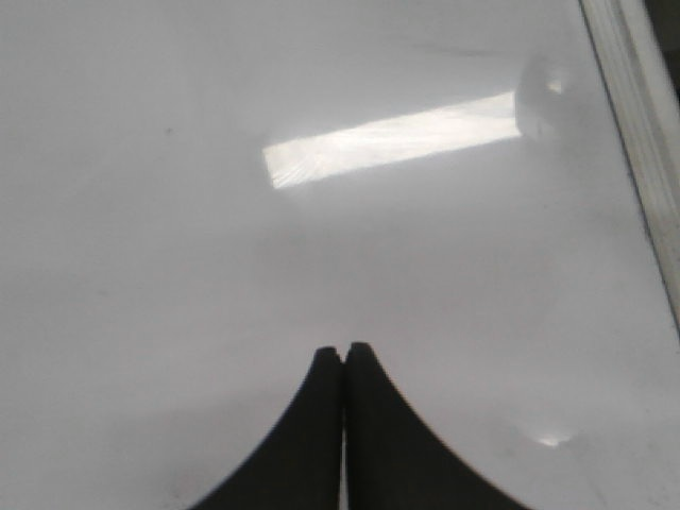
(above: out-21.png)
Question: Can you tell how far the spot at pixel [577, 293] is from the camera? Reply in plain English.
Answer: The spot at pixel [577, 293] is at a depth of 0.18 m.

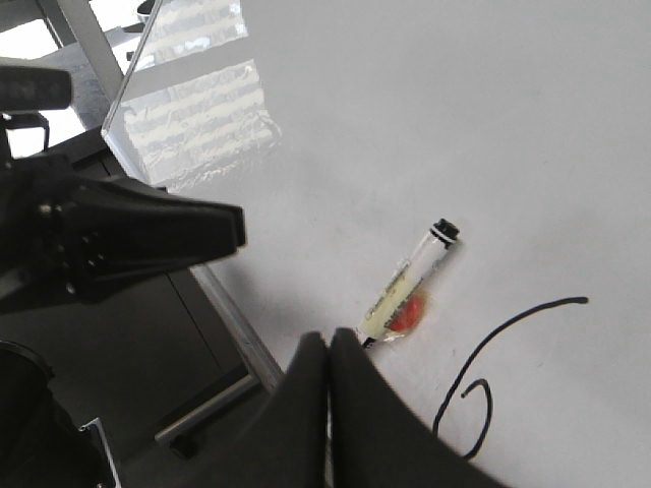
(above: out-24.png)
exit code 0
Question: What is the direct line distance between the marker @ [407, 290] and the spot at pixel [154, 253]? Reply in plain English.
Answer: The segment joining the marker @ [407, 290] and the spot at pixel [154, 253] has a length of 0.14 m.

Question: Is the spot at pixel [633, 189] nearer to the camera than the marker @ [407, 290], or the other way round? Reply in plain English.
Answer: Comparing the marker @ [407, 290] with the spot at pixel [633, 189], the nearer to the camera is the spot at pixel [633, 189].

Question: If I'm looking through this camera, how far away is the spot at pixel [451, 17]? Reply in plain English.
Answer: Looking through the camera, the spot at pixel [451, 17] is about 0.33 m away.

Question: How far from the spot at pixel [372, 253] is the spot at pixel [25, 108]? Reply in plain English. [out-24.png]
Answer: Straight-line distance, the spot at pixel [25, 108] to the spot at pixel [372, 253]: 0.21 m.

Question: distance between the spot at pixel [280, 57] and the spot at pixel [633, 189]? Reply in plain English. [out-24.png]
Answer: Straight-line distance, the spot at pixel [280, 57] to the spot at pixel [633, 189]: 0.35 m.

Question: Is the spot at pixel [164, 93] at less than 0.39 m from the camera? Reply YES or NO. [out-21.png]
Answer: YES

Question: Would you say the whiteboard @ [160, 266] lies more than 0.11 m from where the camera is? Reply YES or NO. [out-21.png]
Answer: YES

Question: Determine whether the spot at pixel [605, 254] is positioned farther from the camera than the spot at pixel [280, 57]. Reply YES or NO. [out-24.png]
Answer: NO

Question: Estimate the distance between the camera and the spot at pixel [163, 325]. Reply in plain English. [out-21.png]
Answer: The spot at pixel [163, 325] sits 0.19 m from the camera.

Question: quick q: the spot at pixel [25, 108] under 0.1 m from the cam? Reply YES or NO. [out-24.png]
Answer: NO

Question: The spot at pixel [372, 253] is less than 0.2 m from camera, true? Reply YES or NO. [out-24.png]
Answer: NO

